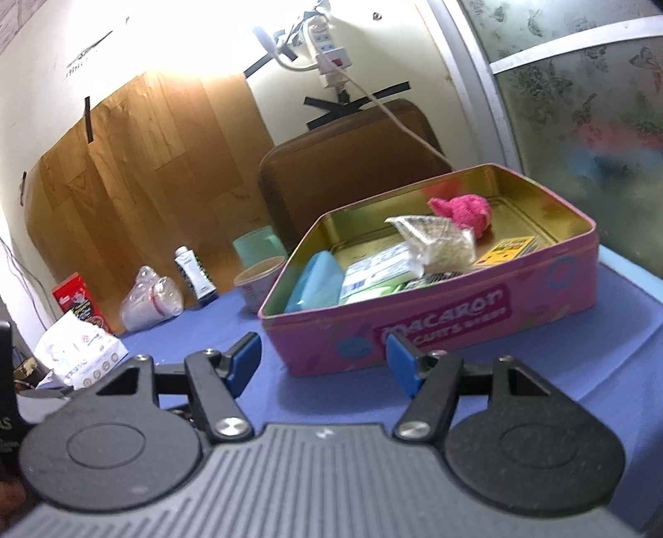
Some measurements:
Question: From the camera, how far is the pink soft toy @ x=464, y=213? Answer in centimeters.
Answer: 35.8

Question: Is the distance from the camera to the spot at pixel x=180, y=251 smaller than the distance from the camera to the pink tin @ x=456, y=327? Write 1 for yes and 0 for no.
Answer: 0

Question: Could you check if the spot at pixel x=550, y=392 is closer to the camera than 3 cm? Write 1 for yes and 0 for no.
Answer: 0

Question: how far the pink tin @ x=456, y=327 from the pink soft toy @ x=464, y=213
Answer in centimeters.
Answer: 19.7

